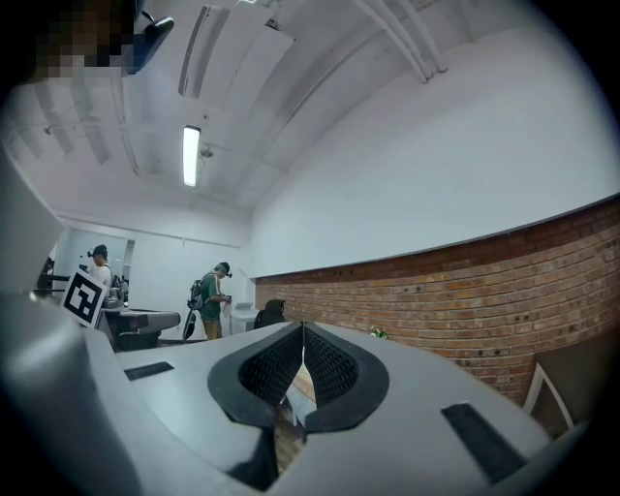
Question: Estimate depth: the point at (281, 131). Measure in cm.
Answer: Around 157.3cm.

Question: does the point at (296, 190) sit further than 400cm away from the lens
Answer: no

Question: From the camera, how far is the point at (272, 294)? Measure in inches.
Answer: Roughly 93.3in.

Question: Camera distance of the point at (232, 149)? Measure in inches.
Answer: The depth is 72.2in.

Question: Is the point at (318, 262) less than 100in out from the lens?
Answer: yes

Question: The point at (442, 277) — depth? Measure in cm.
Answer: 70.7cm, roughly.

